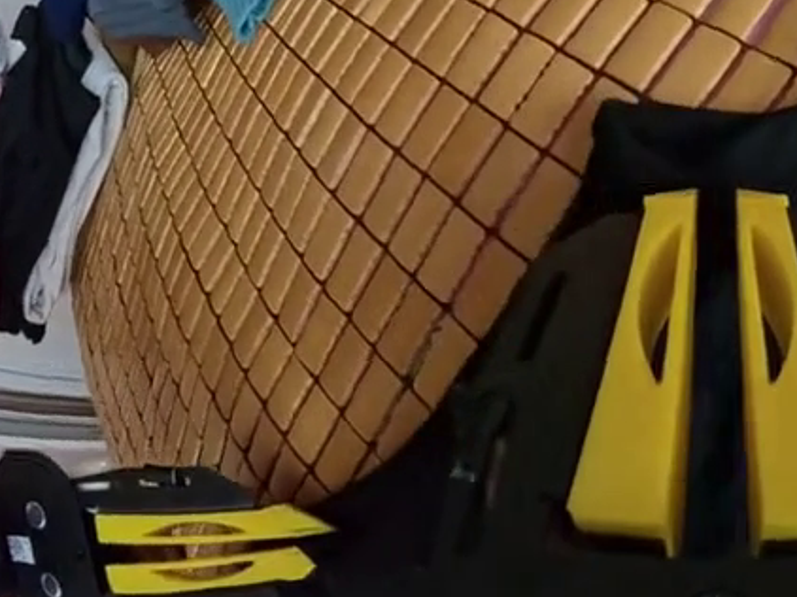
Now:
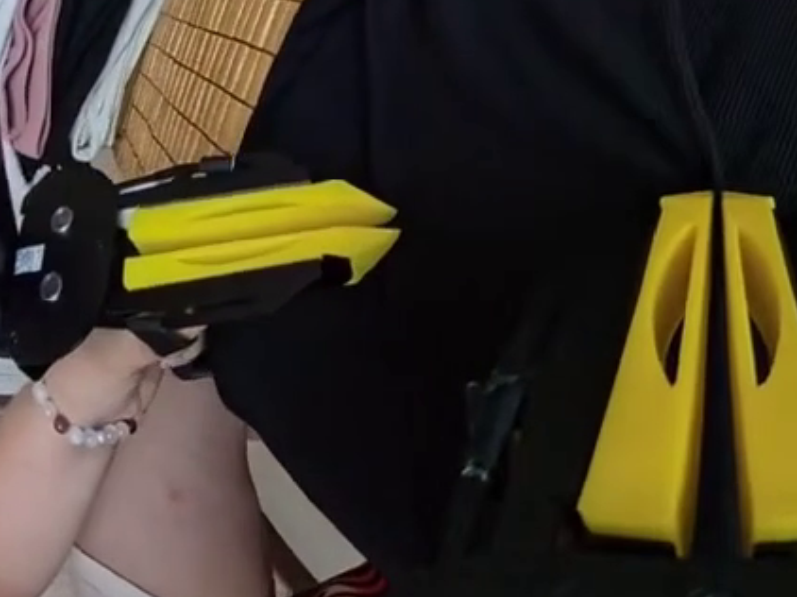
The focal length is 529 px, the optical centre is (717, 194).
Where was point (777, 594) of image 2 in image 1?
on the gripper
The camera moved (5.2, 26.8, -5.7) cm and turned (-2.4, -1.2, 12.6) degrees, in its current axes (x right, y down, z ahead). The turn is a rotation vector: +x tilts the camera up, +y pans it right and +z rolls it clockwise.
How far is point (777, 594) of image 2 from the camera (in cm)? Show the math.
Same point in image 1: it moves with the camera, so can't triangulate
Depth: about 4.5 cm
